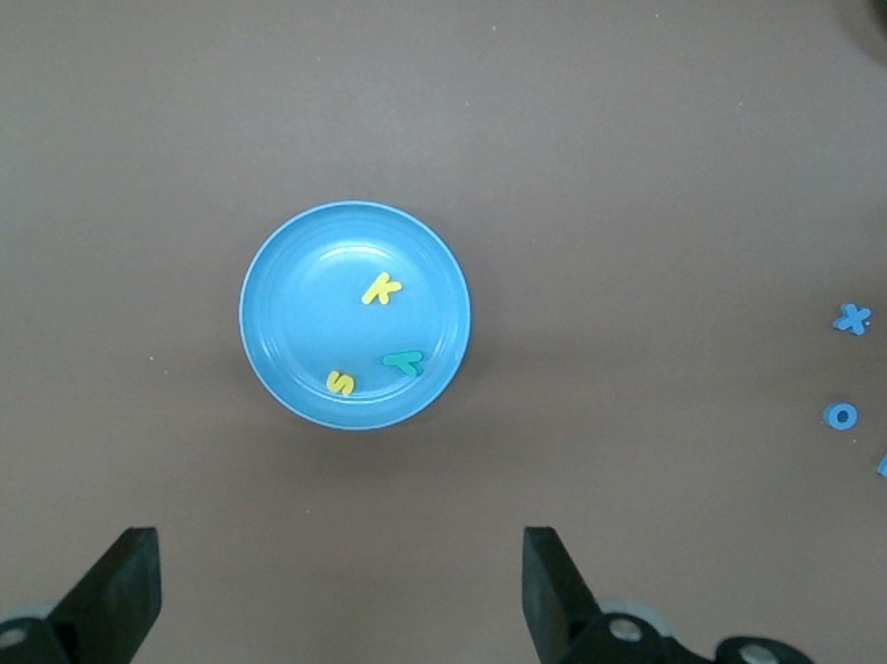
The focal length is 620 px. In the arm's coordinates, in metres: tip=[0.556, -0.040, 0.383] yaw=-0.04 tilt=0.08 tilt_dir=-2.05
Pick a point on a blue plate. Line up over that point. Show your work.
Blue plate: pixel (354, 301)
Where the gripper would land: (386, 307)
Gap right in the image ≈ -0.028 m
Gap up in the image ≈ 0.005 m
Image right, in the arm's axes = (cos(yaw), sin(yaw)) = (cos(-0.04), sin(-0.04)) = (0.999, -0.040)
Image up, in the arm's axes = (-sin(yaw), cos(yaw)) = (0.040, 0.999)
Move = gap right × image right + gap up × image up = -0.028 × (0.999, -0.040) + 0.005 × (0.040, 0.999) = (-0.028, 0.006) m
Target = tip + move = (0.556, -0.040) + (-0.028, 0.006) = (0.528, -0.034) m
Distance to move = √((-0.028)² + 0.006²) = 0.029 m
Lined up before the move (within 0.02 m)? 0.029 ≥ 0.02, so no
